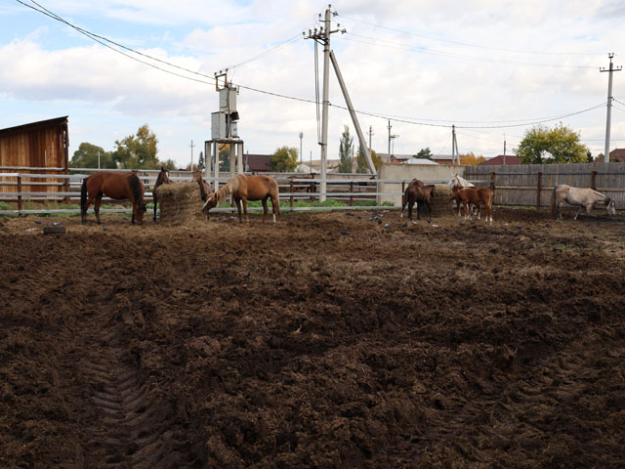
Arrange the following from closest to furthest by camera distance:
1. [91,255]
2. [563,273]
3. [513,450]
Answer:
[513,450], [563,273], [91,255]

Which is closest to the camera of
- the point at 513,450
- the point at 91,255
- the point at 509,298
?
the point at 513,450

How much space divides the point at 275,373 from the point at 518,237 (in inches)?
336

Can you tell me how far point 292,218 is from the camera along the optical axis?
49.7ft

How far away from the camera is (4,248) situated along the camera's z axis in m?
8.76

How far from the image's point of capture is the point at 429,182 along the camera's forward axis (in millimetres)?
20684

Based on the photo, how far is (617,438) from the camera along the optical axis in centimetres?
277

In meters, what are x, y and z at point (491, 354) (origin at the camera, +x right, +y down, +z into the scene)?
(1.34, 0.90, 4.15)

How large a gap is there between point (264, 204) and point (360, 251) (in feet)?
18.0

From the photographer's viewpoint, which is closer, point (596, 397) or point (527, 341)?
point (596, 397)

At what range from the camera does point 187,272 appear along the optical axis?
7.39m

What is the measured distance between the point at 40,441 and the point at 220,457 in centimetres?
106

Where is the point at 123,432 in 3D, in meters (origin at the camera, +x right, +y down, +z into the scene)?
(-1.12, 1.17, 3.32)

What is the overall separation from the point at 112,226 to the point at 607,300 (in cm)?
1003

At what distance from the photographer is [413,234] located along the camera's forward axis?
12.0m

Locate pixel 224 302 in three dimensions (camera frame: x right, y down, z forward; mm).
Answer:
(-894, 687, 5656)

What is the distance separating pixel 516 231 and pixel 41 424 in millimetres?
11234

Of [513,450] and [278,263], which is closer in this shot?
[513,450]

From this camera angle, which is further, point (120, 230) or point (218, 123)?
point (218, 123)

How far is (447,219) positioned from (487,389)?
40.6ft

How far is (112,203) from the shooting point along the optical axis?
18.8 m

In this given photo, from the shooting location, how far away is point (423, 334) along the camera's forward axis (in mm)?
4685

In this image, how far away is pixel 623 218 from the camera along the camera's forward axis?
1643 cm
